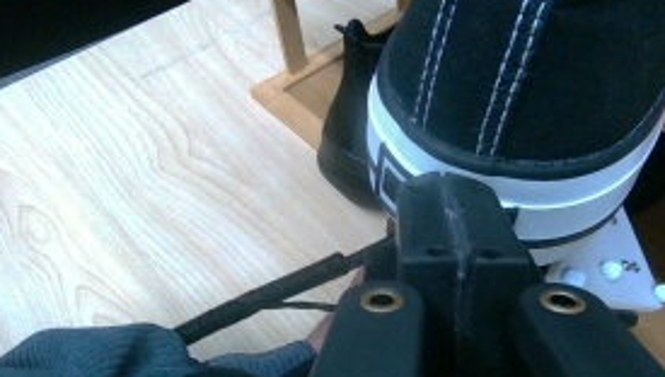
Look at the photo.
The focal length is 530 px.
Distance of the black sneaker at (554, 39) from the lens? About 11.4cm.
Tell me the distance from the viewpoint to the point at (3, 247). Roughly 39.9cm from the viewpoint.
How far away does the point at (37, 189) sit from the point where this was shot? The camera is 43.2cm from the point at (37, 189).
What's the camera depth reading for the point at (22, 223)? Maybe 41.3cm.
Which is the far one, the point at (100, 97) or the point at (366, 349)? The point at (100, 97), it's more distant.
